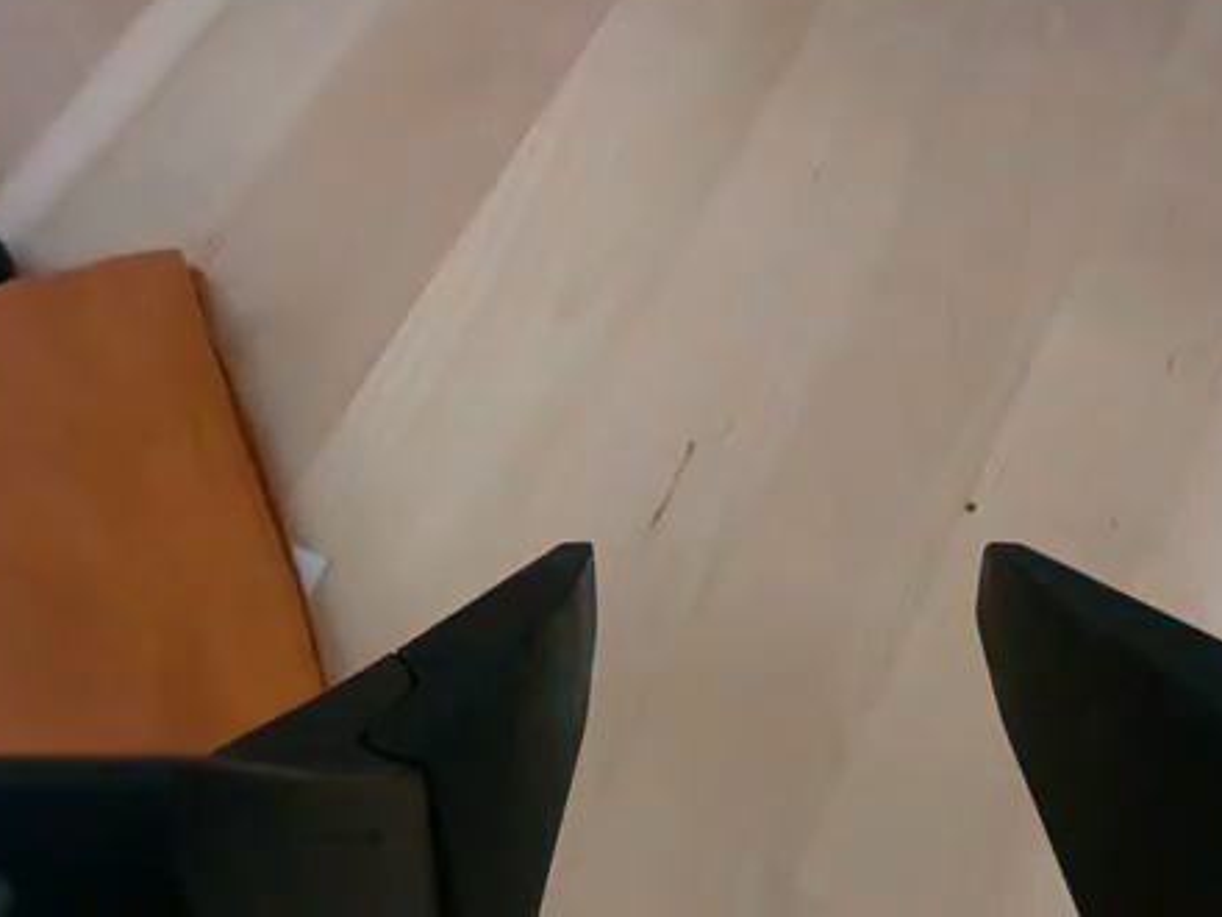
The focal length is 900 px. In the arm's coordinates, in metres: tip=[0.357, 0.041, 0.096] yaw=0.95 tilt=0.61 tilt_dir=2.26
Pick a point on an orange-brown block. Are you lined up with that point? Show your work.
Orange-brown block: pixel (9, 515)
Spot straight below the gripper: (647, 612)
Gap right in the picture ≈ -0.135 m
Gap up in the picture ≈ 0.018 m
Picture right, in the arm's axes = (cos(yaw), sin(yaw)) = (cos(0.95), sin(0.95)) = (0.582, 0.813)
Picture up, in the arm's axes = (-sin(yaw), cos(yaw)) = (-0.813, 0.582)
Move = gap right × picture right + gap up × picture up = -0.135 × (0.582, 0.813) + 0.018 × (-0.813, 0.582) = (-0.093, -0.099) m
Goal = tip + move = (0.357, 0.041) + (-0.093, -0.099) = (0.264, -0.058) m
Distance to move = √((-0.093)² + (-0.099)²) = 0.136 m
Lined up (within 0.02 m)? 0.136 ≥ 0.02, so no
